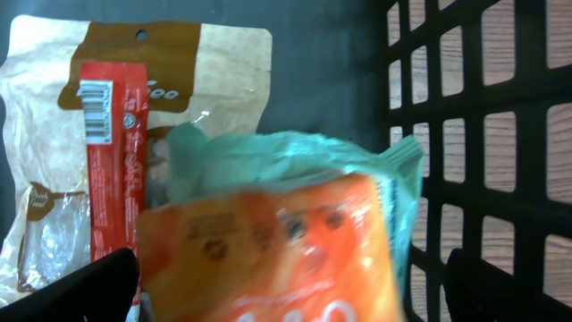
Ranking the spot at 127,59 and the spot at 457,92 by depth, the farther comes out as the spot at 127,59.
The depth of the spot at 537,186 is 8.4 cm.
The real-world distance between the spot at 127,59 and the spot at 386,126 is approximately 15.8 cm.
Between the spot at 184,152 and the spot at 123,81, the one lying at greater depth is the spot at 123,81.
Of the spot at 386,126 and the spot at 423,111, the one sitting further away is the spot at 386,126.
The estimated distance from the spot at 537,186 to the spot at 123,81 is 17.8 cm.
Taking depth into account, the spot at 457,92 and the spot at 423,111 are 2.0 cm apart.
